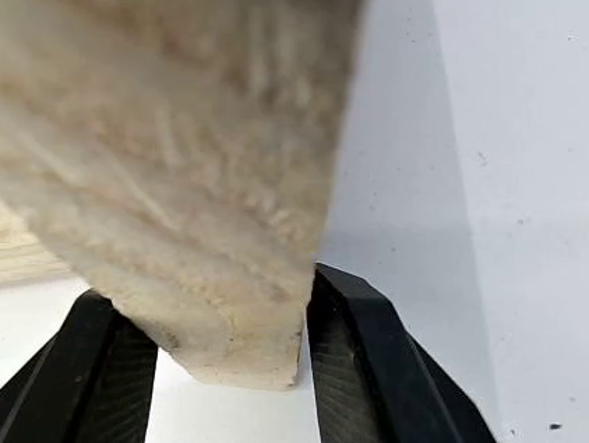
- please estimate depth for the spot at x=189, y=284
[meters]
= 0.061
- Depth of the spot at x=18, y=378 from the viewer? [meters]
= 0.055
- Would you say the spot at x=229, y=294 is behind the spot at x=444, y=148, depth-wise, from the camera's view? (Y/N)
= N
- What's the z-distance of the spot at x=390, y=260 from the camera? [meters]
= 0.128
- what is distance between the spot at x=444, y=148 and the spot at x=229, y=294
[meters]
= 0.105
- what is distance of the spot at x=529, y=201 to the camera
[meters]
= 0.132
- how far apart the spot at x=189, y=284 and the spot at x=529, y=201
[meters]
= 0.110
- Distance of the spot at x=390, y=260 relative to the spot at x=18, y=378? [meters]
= 0.099
